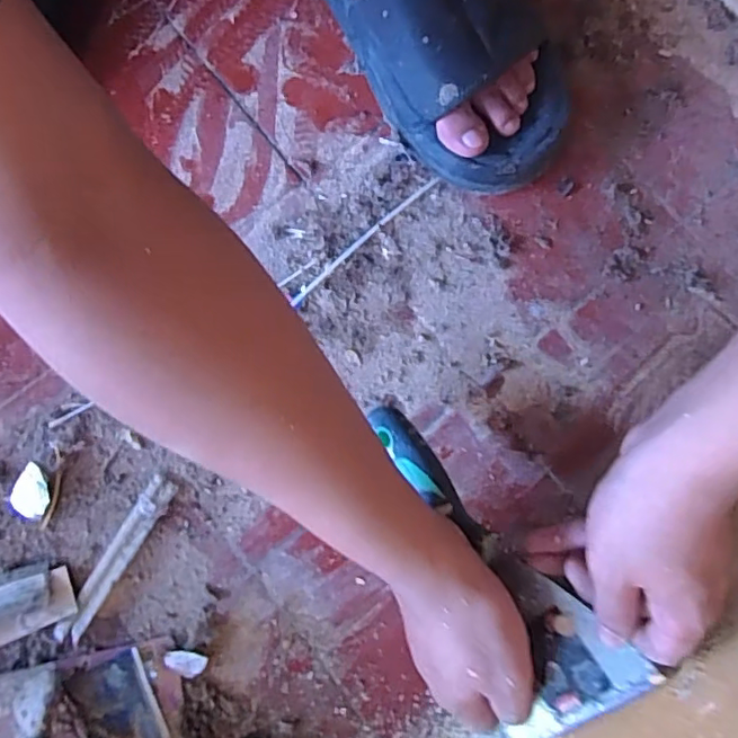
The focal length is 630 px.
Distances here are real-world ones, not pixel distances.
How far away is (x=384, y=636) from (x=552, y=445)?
171mm

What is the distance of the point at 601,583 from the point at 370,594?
16.4cm

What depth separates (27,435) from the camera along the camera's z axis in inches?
17.08

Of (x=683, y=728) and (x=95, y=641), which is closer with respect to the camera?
(x=683, y=728)

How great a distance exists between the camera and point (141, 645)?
0.414 meters

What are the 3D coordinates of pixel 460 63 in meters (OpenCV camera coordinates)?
(0.061, -0.205, 0.416)

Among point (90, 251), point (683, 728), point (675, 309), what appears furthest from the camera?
point (675, 309)

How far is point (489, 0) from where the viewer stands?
41.5 centimetres

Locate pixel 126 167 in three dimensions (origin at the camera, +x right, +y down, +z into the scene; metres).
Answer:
(-0.091, -0.076, 0.230)

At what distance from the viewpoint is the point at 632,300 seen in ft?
1.534

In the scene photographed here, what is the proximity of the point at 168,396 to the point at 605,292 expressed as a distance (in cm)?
34.6

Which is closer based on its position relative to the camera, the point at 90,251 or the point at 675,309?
the point at 90,251

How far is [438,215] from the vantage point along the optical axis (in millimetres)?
472

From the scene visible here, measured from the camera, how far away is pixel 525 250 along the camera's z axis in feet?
1.542

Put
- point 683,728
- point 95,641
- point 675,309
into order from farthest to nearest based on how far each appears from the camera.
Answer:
point 675,309
point 95,641
point 683,728

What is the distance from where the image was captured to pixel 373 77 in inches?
18.57

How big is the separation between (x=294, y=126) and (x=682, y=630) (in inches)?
16.03

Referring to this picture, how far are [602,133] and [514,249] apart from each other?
0.121 metres

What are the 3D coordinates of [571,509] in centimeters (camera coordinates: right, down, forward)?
(13.8, 9.5, 44.3)

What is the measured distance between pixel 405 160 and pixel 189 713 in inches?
15.97

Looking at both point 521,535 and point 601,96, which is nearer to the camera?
point 521,535

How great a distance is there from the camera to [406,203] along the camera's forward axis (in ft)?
1.542

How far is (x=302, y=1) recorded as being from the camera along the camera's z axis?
1.619 ft
